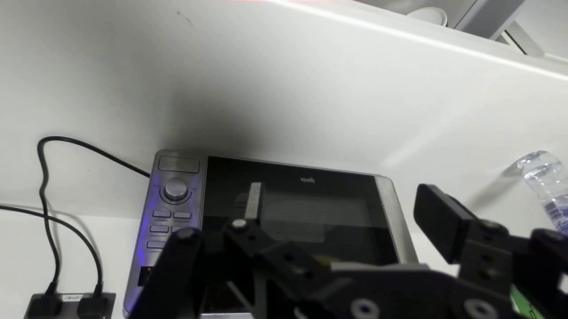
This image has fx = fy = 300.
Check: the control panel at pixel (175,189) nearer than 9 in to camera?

No

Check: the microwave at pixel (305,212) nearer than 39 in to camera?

Yes

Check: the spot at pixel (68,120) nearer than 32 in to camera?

Yes

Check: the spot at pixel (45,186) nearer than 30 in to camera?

Yes

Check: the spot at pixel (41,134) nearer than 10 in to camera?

No

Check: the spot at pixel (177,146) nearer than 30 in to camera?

Yes

